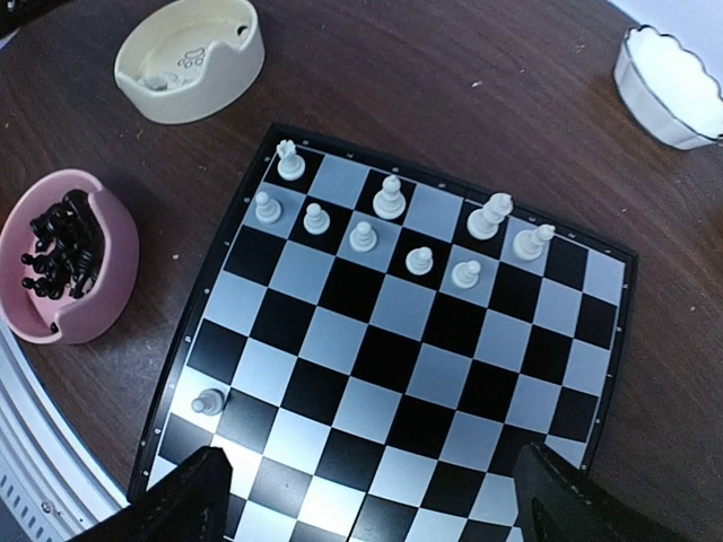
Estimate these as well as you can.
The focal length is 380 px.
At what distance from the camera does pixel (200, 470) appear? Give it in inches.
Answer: 3.0 inches
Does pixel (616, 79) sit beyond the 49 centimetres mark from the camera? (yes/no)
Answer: no
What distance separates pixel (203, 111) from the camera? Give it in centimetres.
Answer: 26.3 centimetres
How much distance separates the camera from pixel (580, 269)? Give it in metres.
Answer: 0.231 metres
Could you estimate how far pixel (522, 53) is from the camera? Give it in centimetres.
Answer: 29.8 centimetres
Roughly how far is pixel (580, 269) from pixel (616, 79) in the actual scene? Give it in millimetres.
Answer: 220 millimetres
